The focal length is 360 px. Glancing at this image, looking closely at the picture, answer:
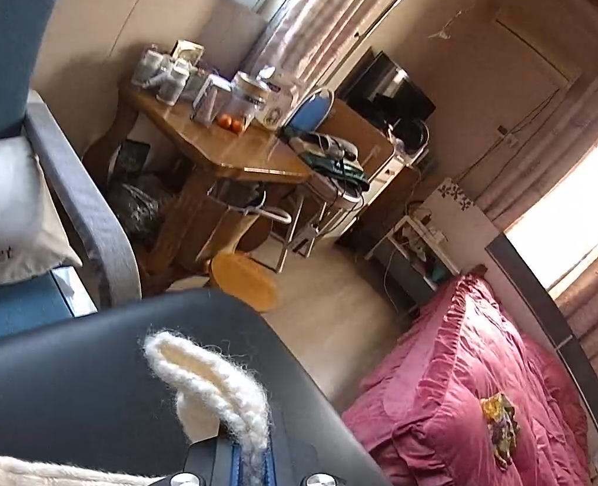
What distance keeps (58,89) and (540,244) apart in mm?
2852

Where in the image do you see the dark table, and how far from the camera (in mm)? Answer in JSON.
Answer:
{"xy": [43, 373], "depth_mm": 277}

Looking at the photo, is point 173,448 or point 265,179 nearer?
point 173,448

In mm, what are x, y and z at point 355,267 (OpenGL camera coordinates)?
(371, -156, -2374)

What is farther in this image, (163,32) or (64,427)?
(163,32)

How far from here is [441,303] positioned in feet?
6.026

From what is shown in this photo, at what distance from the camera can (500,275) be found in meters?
2.333

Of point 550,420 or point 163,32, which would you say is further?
point 550,420

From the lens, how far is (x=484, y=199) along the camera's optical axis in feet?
7.929

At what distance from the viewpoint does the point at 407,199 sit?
253.4 centimetres

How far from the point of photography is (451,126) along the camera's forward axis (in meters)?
2.489

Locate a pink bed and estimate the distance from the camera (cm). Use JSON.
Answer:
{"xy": [485, 432], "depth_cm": 74.6}

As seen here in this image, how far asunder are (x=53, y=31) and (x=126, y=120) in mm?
409

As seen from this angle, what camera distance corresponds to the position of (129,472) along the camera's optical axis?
0.261 metres

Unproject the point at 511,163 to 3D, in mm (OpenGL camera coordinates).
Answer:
(1567, 651, -2305)

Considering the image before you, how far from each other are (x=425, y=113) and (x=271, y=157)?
160.2 cm

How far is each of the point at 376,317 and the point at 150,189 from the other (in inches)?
57.37

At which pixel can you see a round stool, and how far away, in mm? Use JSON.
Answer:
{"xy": [249, 279], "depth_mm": 1160}

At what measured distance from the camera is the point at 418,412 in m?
0.768

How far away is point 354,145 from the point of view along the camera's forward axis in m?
1.877
